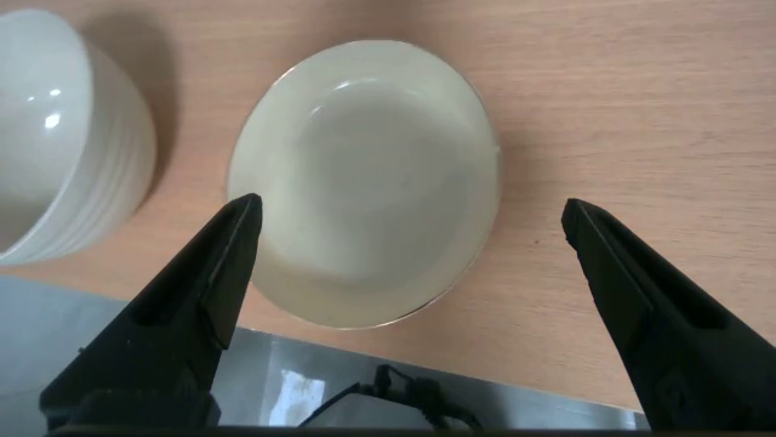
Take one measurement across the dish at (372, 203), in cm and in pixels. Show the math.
True span: about 15.2 cm
Edge pixels: (327, 49), (405, 316)
Span in pixels = sqrt((405 - 327)^2 + (316 - 49)^2) = 278 px
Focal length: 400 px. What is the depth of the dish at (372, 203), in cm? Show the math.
Depth = focal length * true span / span in pixels = 400 * 15.2 / 278 = 21.9 cm
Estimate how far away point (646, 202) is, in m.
0.189
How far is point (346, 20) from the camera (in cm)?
25.4
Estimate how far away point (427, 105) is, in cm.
21.5
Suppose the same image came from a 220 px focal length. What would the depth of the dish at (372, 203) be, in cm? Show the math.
Depth = focal length * true span / span in pixels = 220 * 15.2 / 278 = 12.0 cm
